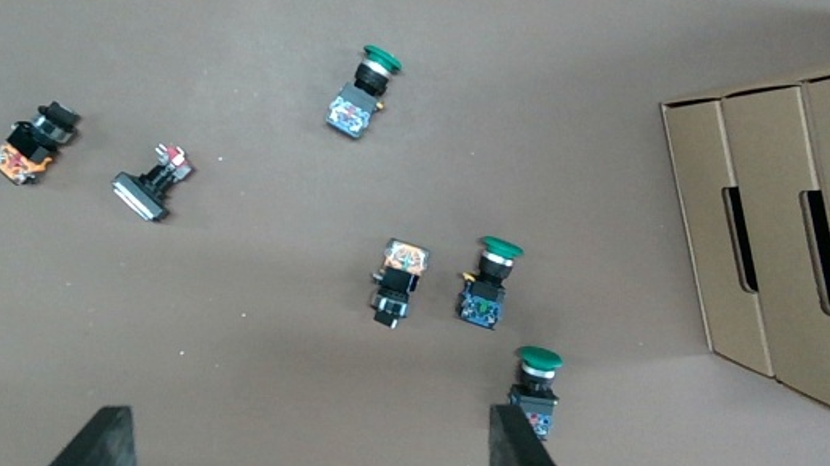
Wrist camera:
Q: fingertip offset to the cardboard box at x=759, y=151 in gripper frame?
31.4 centimetres right, then 6.6 centimetres up, then 28.8 centimetres forward
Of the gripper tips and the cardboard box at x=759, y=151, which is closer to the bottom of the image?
the gripper tips
